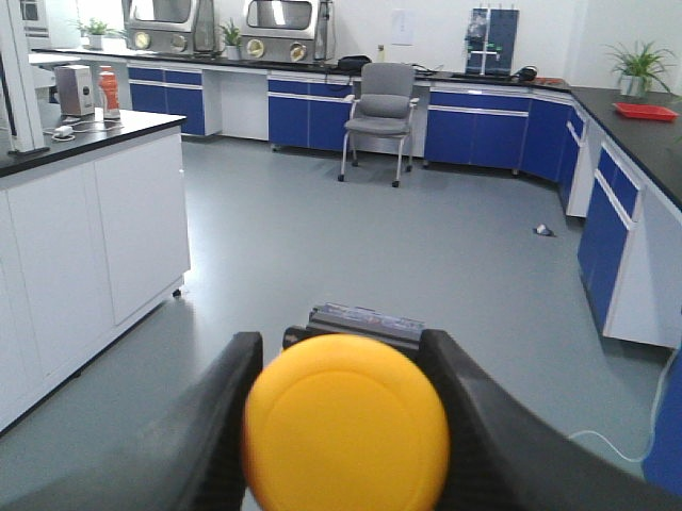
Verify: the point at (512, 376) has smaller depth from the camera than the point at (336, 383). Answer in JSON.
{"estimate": false}

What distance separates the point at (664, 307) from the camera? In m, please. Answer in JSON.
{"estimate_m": 1.94}

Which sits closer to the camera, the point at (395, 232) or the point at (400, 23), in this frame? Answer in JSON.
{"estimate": "point at (395, 232)"}

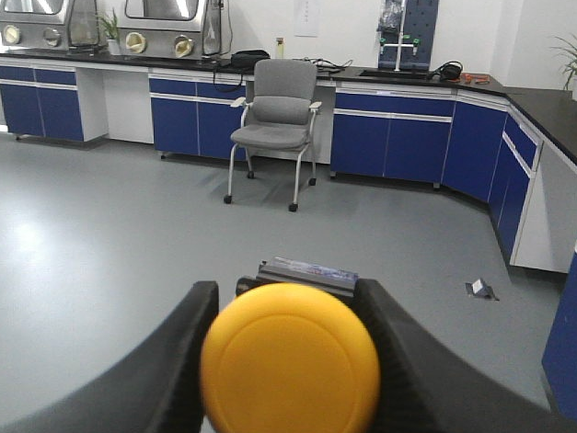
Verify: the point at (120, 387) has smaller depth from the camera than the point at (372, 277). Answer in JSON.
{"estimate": true}

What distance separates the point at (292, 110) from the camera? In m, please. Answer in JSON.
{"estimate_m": 3.06}

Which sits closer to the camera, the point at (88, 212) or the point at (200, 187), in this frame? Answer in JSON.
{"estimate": "point at (88, 212)"}

